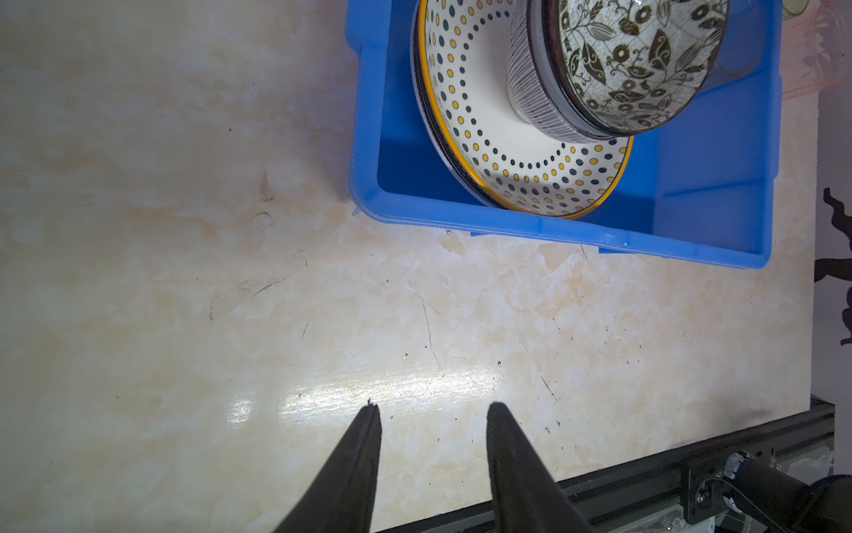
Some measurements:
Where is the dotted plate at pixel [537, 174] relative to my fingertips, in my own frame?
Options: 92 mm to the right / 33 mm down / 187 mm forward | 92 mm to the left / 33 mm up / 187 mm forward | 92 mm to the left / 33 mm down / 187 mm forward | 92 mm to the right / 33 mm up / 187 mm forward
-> 92 mm to the right / 33 mm up / 187 mm forward
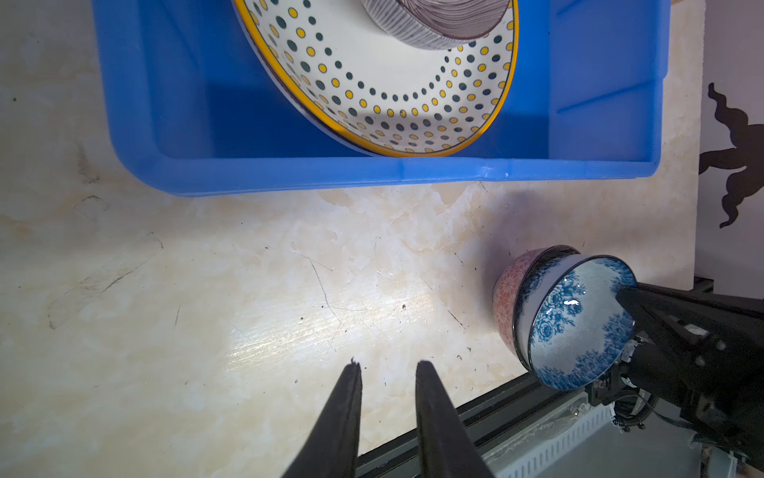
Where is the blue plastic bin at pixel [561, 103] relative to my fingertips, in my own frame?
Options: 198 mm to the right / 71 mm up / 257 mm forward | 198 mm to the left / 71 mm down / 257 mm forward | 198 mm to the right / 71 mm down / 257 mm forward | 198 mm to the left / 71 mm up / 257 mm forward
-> 198 mm to the right / 71 mm up / 257 mm forward
